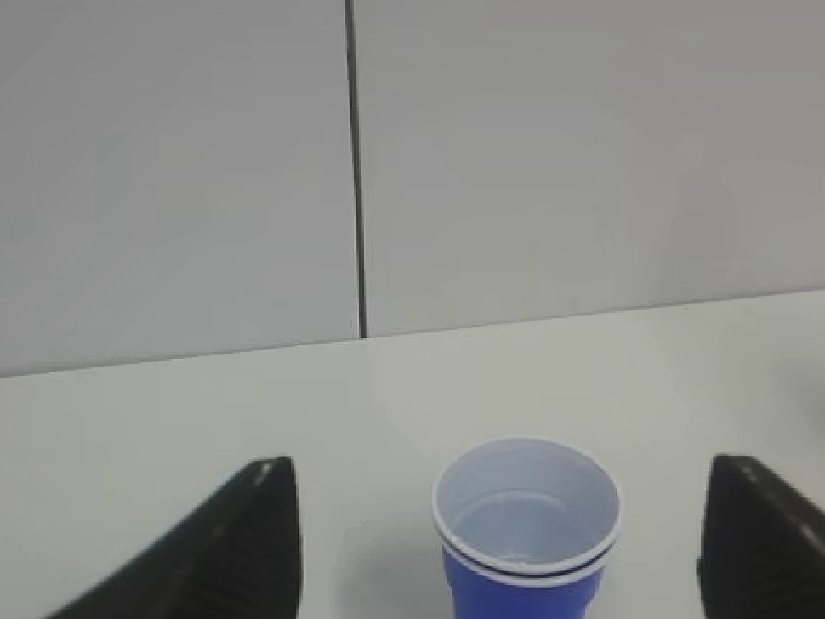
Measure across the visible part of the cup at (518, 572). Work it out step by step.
Actual size ≈ 5.7 cm
Edges: (444, 572), (603, 572)
Size in pixels = 603 - 444 = 159 px
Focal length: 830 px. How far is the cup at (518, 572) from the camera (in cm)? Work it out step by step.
Distance from the camera = focal length * actual size / size in pixels = 830 * 5.7 / 159 = 29.8 cm
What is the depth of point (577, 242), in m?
0.577
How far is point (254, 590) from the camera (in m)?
0.096
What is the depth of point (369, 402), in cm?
50.5
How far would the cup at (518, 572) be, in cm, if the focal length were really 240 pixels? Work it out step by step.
Distance from the camera = focal length * actual size / size in pixels = 240 * 5.7 / 159 = 8.6 cm
